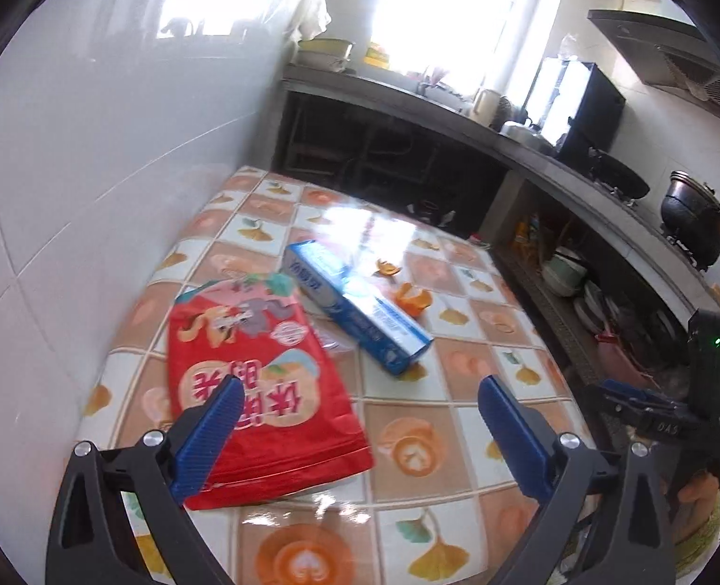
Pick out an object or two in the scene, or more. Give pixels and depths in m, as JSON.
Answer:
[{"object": "bench", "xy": [405, 454], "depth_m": 0.219}, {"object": "blue carton", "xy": [357, 307], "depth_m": 0.294}, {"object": "red snack bag", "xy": [259, 383], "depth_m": 0.196}]

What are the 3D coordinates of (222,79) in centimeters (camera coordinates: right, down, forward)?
(-23.3, -36.7, 35.6)

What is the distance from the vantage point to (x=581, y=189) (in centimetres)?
64.1

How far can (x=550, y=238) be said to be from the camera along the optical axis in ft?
3.44

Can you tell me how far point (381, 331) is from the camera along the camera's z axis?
280 mm

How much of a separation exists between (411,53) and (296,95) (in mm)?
772

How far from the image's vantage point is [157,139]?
0.788 feet

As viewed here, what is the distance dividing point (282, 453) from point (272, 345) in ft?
0.29

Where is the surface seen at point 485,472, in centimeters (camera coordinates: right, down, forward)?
(11.9, 16.9, 21.6)

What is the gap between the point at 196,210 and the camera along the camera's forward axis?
1.475 feet

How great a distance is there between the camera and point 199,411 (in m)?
0.08

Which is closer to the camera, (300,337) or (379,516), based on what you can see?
(379,516)

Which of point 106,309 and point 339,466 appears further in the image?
point 106,309

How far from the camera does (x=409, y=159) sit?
1.38 m

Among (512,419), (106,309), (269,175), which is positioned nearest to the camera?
(512,419)

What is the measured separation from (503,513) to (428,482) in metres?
0.09

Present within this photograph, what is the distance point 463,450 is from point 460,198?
1532 millimetres

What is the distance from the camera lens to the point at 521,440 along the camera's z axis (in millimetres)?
72
